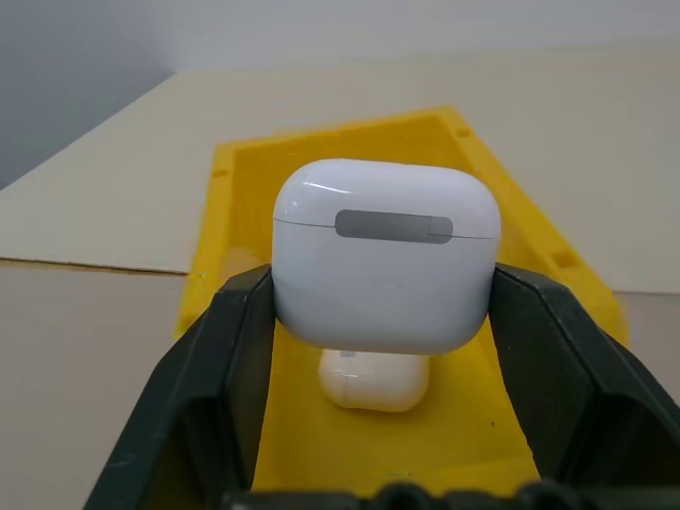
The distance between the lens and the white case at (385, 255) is 8.7 centimetres.
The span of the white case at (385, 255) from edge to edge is 4.7 centimetres.
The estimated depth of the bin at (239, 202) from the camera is 17.5 centimetres.
